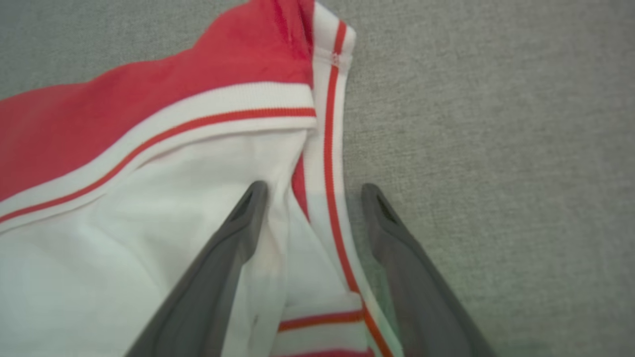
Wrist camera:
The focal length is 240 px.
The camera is 0.097 metres above the tabletop.
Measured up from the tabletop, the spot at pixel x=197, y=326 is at 0.040 metres.
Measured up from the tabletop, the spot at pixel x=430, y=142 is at 0.000 metres.
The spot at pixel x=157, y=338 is 0.045 metres above the tabletop.
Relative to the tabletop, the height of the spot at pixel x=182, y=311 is 0.040 metres.
